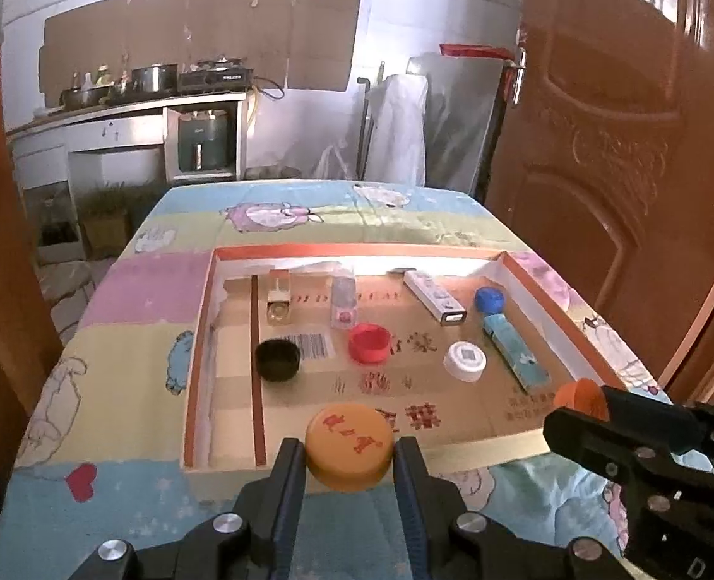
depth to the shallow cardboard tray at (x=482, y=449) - 7.5 in
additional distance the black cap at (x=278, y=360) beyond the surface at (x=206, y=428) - 1.6 in
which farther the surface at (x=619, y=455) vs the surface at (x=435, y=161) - The surface at (x=435, y=161)
